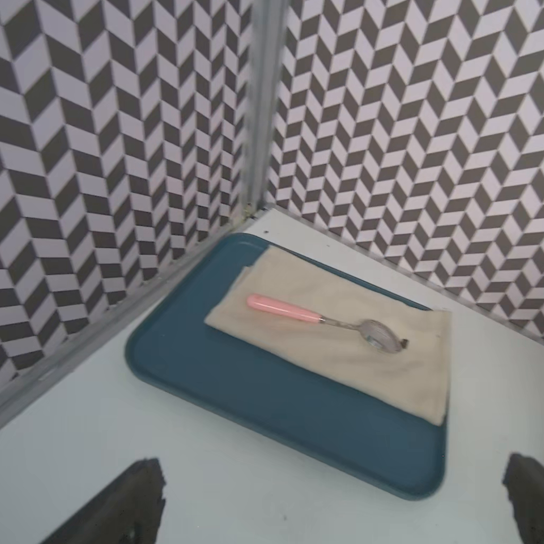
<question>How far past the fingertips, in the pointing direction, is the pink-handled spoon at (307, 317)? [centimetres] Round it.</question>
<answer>28 centimetres.</answer>
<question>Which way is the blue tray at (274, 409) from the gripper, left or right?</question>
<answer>Left, that's it.</answer>
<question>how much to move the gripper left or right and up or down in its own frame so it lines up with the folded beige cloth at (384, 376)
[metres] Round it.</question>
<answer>The gripper should go 0.07 metres to the right and 0.18 metres down.</answer>
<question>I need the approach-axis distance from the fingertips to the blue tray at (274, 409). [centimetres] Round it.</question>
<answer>I'd say 18 centimetres.</answer>
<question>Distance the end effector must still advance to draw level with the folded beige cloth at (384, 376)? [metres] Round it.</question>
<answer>Looks like 0.22 metres.</answer>
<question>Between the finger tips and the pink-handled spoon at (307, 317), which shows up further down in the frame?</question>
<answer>The finger tips are further down in the frame.</answer>
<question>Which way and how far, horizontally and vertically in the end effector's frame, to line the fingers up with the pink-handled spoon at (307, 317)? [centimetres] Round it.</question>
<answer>To line the gripper up with the pink-handled spoon at (307, 317) in its own frame, it should move 1 centimetre to the left and 16 centimetres down.</answer>
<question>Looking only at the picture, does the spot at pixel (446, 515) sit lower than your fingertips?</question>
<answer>Yes.</answer>
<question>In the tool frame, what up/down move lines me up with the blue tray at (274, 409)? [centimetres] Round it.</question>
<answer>For the arm to point straight at the blue tray at (274, 409), its up/down shift in the gripper frame is 18 centimetres down.</answer>
